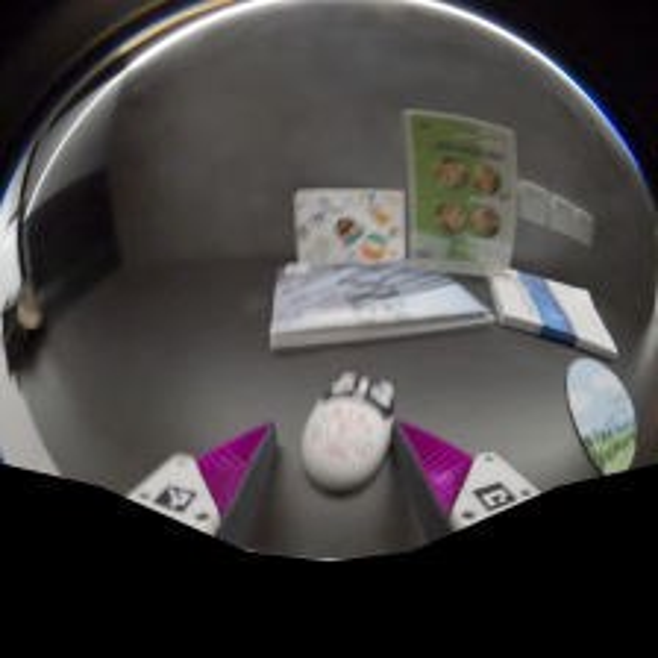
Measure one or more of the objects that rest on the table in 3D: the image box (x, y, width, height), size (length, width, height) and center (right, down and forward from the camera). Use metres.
1. white computer mouse: [303, 373, 91, 118]; [0.098, 0.059, 0.035]; [0.017, 0.077, 0.183] m

